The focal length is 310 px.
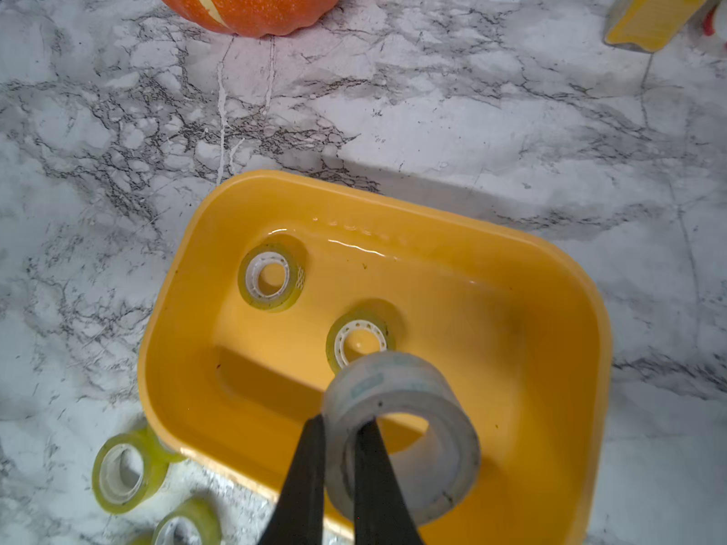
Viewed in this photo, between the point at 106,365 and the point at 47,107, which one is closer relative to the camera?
the point at 106,365

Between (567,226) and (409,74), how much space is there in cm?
18.3

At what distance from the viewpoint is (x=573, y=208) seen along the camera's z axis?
246 millimetres

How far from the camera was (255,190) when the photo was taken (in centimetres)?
20.5

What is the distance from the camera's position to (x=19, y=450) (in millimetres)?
233

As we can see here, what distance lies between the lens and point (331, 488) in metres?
0.09

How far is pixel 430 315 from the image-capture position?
23.0 cm

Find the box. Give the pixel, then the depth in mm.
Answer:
(573, 301), 175 mm

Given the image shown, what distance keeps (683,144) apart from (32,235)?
0.57m

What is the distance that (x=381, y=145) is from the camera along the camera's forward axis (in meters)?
0.27

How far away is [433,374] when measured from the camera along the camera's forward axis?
0.09 meters

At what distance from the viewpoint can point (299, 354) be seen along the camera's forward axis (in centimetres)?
23.3

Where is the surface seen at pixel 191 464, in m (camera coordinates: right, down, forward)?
(-0.131, 0.136, 0.224)

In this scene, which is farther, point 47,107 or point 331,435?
point 47,107

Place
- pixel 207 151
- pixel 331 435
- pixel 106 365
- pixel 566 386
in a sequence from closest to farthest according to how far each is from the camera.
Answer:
pixel 331 435, pixel 566 386, pixel 106 365, pixel 207 151

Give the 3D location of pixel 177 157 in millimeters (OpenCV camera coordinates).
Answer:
(-183, -105, 284)

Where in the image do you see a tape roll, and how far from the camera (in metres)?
(404, 433), 0.216 metres

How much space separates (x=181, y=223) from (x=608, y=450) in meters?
0.36

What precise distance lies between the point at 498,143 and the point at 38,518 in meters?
0.46
